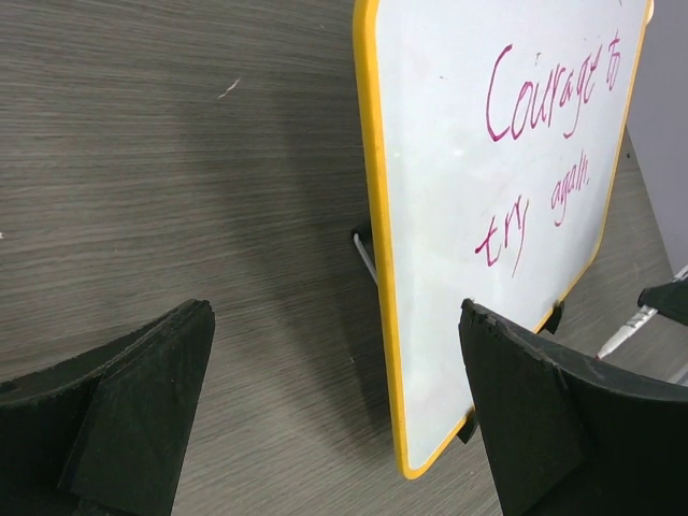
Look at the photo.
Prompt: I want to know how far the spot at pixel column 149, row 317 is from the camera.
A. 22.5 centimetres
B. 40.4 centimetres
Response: A

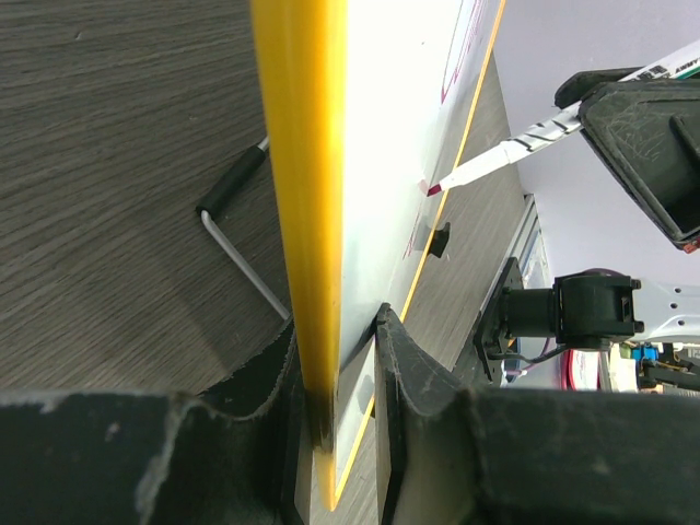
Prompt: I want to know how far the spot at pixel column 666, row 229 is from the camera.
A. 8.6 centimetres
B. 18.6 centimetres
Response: B

